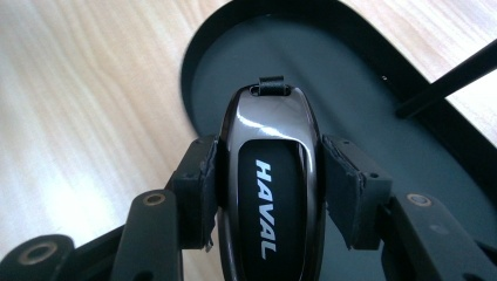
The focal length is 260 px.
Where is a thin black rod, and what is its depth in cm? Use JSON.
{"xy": [449, 79], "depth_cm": 14.7}
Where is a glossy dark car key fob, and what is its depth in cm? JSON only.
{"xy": [271, 175], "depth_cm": 8.3}
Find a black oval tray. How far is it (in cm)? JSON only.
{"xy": [375, 104], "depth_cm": 20.3}
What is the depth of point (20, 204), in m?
0.202
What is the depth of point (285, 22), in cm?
22.7
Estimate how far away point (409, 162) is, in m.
0.191
